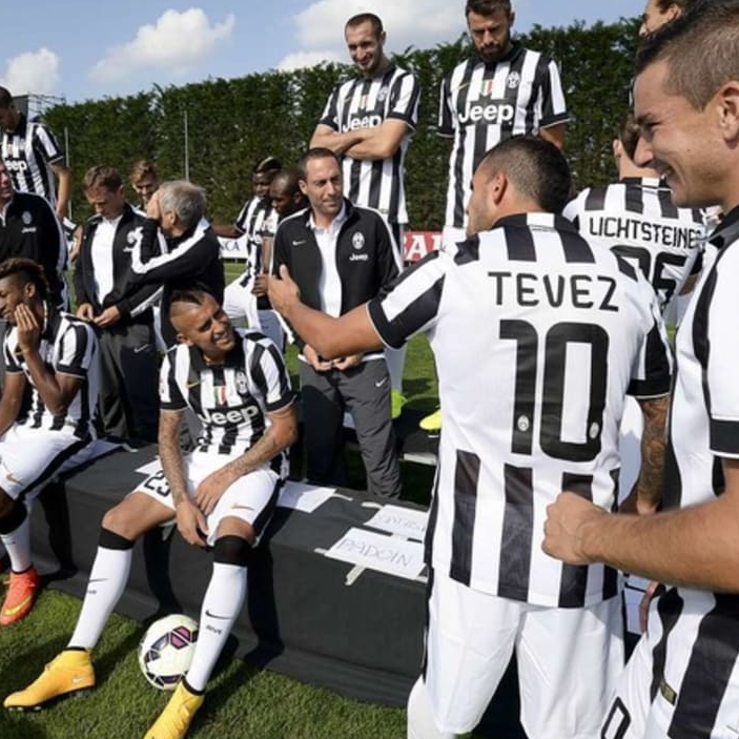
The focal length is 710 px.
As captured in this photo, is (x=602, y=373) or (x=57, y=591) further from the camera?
(x=57, y=591)

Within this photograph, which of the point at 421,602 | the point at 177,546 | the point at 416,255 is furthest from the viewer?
the point at 416,255

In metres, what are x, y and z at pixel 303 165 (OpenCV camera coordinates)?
(-0.38, -1.18, 4.07)

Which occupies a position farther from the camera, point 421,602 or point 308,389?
point 308,389

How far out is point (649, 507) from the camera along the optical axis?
76.2 inches

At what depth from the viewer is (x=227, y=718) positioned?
279 cm

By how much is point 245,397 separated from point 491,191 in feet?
6.19

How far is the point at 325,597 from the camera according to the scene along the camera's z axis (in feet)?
9.65

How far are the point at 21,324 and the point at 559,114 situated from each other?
311cm

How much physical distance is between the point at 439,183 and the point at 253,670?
1366 centimetres

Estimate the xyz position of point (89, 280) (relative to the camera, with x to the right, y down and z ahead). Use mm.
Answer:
(-2040, -653, 5194)

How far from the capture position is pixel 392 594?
2755mm

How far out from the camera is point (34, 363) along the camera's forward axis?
12.4 feet

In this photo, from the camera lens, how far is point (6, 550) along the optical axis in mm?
3824

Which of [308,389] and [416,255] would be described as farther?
[416,255]

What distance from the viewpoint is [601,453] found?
1.81 meters

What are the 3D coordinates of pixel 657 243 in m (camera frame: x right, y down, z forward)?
(1.12, -0.49, 2.73)

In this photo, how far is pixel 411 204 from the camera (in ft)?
51.9

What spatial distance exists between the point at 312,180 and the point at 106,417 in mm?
2609

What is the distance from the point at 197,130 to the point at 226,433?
1797 cm

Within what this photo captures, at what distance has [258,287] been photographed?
588 centimetres

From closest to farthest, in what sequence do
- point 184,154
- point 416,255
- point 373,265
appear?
point 373,265
point 416,255
point 184,154

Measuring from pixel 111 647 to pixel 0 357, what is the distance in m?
2.81
